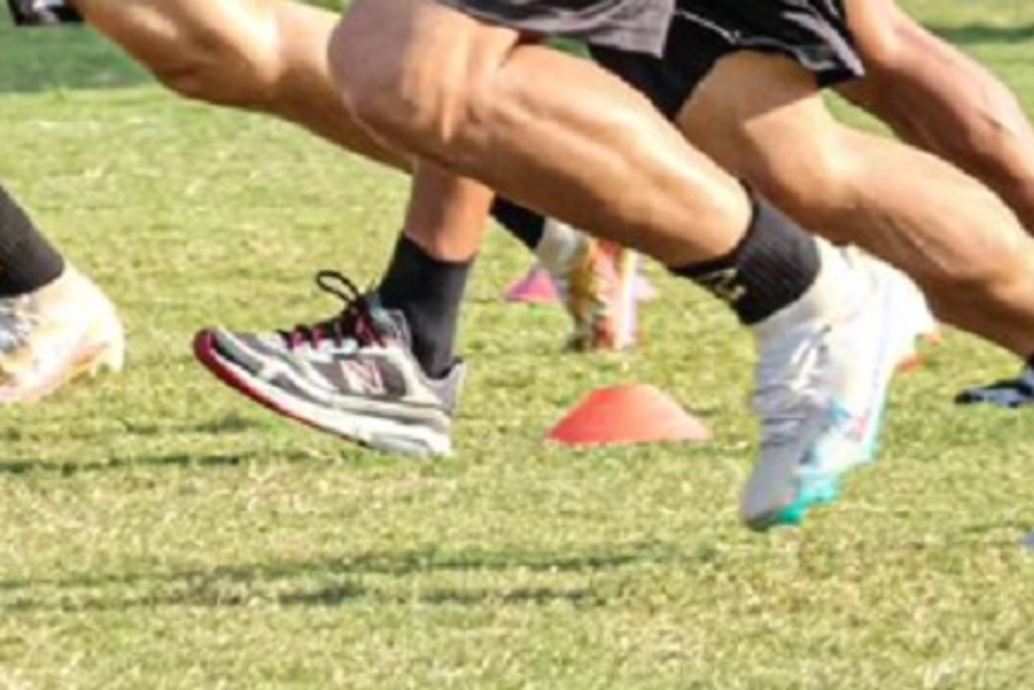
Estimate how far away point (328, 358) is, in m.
12.961
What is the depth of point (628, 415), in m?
13.297
